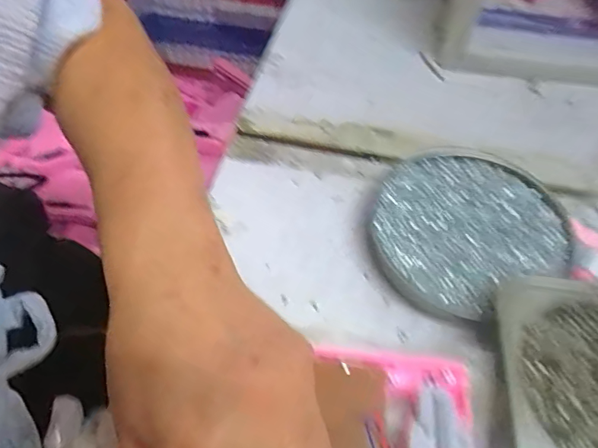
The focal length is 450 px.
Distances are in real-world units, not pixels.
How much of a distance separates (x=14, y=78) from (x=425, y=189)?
266 millimetres

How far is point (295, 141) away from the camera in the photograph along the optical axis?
382 millimetres

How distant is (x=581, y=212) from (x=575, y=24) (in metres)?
0.214

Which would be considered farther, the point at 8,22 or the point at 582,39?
the point at 582,39

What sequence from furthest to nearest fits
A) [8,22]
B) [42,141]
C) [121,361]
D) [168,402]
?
1. [42,141]
2. [8,22]
3. [121,361]
4. [168,402]

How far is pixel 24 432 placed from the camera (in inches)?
10.99

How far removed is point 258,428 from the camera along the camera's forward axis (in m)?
0.157

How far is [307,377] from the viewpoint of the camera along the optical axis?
18.3 centimetres

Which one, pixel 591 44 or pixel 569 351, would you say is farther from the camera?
pixel 591 44

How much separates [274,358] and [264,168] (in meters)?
0.219

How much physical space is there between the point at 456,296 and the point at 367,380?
0.091 m

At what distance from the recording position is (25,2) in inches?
8.98

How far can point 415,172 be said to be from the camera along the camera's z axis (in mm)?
342

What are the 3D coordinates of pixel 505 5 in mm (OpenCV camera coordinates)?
(215, -229, 468)

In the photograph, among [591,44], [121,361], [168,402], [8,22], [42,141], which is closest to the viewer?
[168,402]

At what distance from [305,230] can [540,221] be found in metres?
0.167

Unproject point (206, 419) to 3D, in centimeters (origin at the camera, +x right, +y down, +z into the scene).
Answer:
(-3.1, 6.7, 15.3)

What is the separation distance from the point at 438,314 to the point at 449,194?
94mm

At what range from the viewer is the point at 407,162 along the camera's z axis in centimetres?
35.0

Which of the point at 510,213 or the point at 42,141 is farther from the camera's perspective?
the point at 42,141

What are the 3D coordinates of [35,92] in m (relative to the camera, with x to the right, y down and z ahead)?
(-0.167, -0.084, 0.284)

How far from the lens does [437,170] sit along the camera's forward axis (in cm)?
34.4

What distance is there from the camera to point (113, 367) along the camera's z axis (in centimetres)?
18.2
